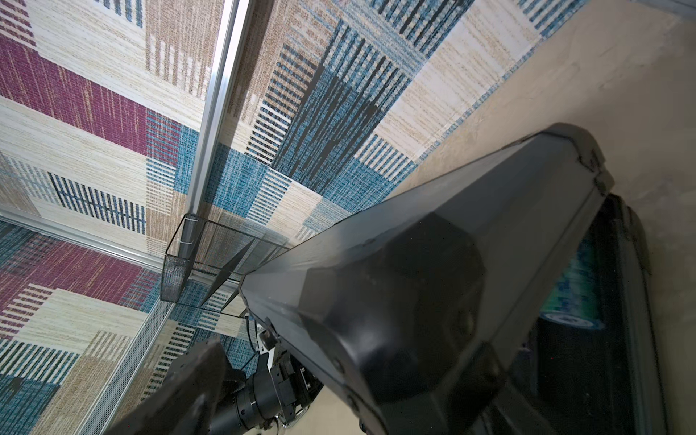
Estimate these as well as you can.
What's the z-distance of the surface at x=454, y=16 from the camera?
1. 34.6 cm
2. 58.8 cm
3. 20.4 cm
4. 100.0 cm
1

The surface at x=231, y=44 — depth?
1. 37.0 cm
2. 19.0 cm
1

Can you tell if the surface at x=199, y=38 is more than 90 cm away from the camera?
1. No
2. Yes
1

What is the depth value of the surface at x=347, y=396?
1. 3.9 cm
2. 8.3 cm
2

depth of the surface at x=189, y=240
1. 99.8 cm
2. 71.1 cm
2

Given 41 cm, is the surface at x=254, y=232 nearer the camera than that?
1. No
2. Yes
1

